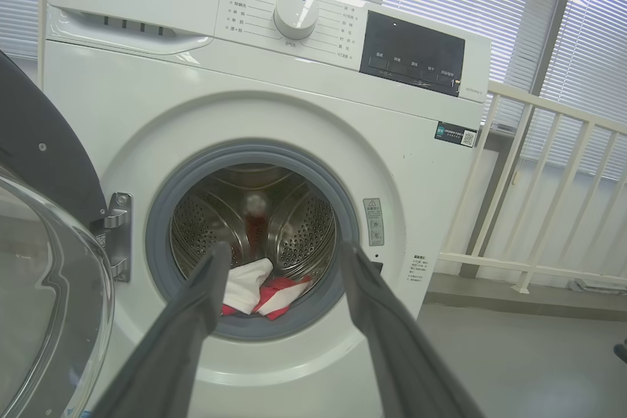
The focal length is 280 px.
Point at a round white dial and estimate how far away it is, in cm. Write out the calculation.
Position in the image: (295, 18)
Endpoints: (273, 20), (317, 20)
Size in pixels = 317 − 273 = 44 px
True size ≈ 5.4 cm
Distance = focal length × true size / size in pixels = 280 × 5.4 / 44 = 34.4 cm
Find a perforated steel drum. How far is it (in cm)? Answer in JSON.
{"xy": [295, 227], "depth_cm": 80.4}
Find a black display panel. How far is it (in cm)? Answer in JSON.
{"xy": [414, 53], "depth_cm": 38.0}
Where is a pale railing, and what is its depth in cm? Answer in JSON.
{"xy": [563, 188], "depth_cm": 140.2}
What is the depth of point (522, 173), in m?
1.454
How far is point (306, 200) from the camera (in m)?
0.779
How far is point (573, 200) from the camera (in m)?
1.463
